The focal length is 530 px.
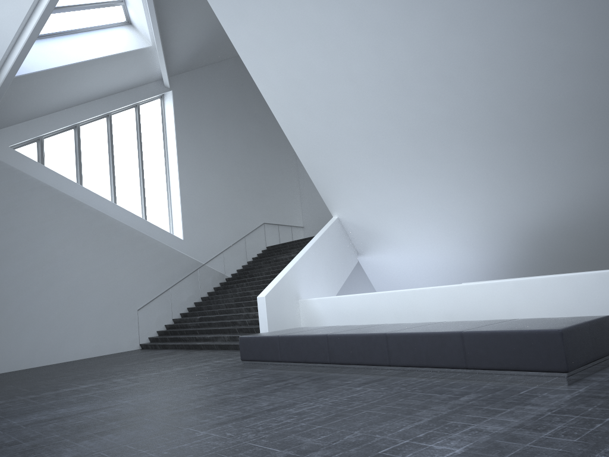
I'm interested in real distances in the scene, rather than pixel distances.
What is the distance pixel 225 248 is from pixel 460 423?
58.8ft

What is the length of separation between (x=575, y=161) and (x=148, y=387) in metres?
8.89

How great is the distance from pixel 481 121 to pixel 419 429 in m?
8.03

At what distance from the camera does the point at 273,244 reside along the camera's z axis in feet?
80.7

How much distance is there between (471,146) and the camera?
456 inches

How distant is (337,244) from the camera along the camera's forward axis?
17488 mm

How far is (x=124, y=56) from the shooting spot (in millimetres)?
16517

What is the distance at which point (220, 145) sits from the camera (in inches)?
884

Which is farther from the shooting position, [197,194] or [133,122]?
[197,194]

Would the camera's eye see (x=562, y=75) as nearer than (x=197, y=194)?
Yes

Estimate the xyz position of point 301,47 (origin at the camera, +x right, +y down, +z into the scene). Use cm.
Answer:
(-6, -410, 1198)

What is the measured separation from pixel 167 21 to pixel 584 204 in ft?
43.5

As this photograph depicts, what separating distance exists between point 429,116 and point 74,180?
11.5 metres

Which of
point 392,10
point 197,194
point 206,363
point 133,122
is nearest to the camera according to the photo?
point 392,10

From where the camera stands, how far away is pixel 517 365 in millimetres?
5714

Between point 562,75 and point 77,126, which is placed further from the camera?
point 77,126

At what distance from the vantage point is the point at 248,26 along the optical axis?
12380 millimetres

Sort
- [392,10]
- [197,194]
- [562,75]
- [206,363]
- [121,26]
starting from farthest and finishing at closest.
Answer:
[197,194], [121,26], [206,363], [392,10], [562,75]

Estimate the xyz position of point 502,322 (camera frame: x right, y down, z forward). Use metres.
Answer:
(2.59, 1.23, 6.91)

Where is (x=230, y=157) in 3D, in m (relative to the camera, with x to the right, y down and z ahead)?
(-3.21, -3.09, 22.90)

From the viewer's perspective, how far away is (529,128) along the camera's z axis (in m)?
10.3

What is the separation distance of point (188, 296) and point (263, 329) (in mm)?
7879

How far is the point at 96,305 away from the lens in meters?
16.2
